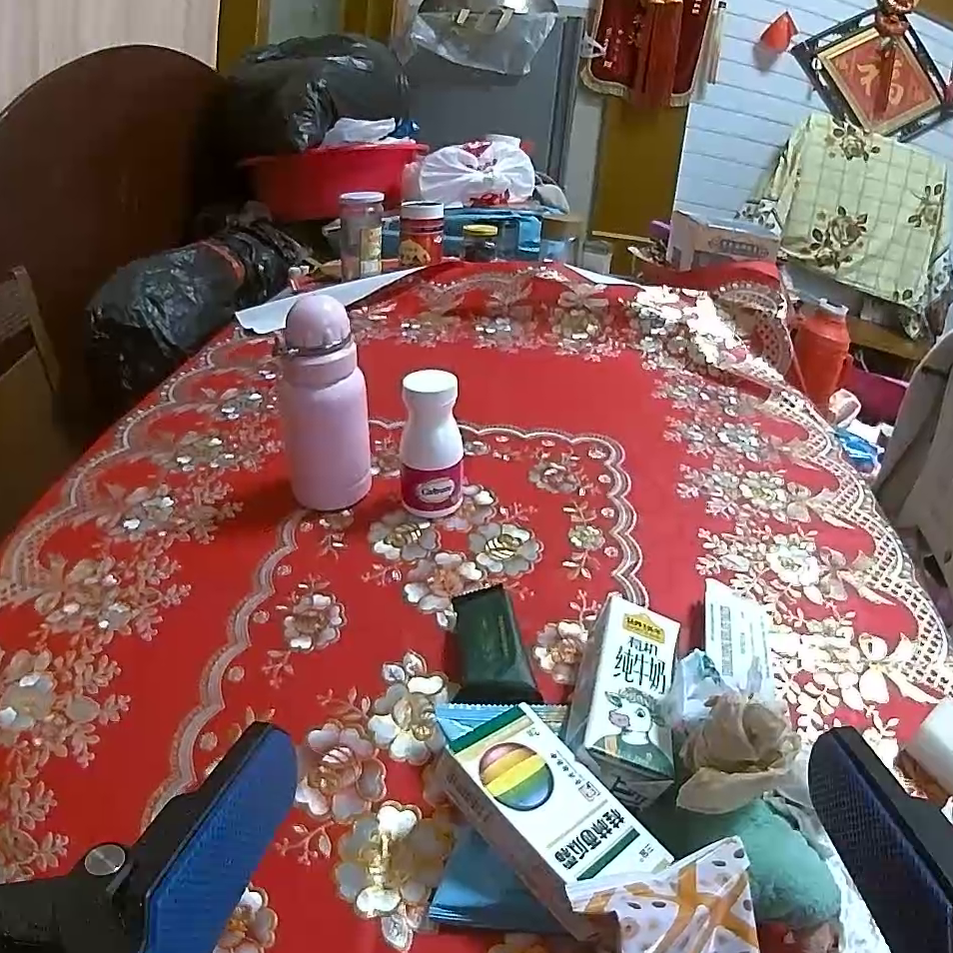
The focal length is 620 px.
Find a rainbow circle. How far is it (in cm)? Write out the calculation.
Position in the image: (513, 775)
Edge pixels: (483, 754), (548, 797)
Size in the image = sqrt((548 - 483)^2 + (797 - 754)^2) = 78 px
Actual size ≈ 3.3 cm
Distance = focal length * actual size / size in the image = 620 * 3.3 / 78 = 26.2 cm
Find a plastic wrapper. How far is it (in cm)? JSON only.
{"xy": [292, 90], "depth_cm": 91.0}
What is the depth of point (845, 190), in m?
2.157
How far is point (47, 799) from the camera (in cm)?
24.6
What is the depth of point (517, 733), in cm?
26.8
